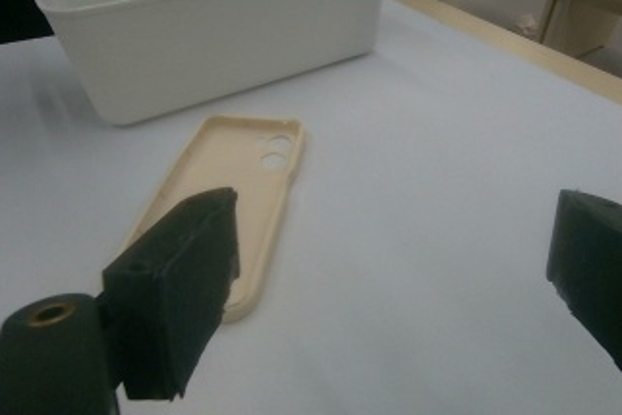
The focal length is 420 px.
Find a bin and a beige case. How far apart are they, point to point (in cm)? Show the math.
Bin: pixel (217, 39), depth ~ 32.0 cm
Beige case: pixel (246, 168), depth ~ 29.2 cm
Difference in the image plane ~ 10.4 cm
Depth difference = 32.0 - 29.2 = 2.8 cm
Straight-line distance = sqrt(difference in the image plane**2 + depth difference**2) = sqrt(10.4**2 + 2.8**2) = 10.8 cm
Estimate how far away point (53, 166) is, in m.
0.289
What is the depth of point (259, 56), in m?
0.351
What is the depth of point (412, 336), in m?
0.206
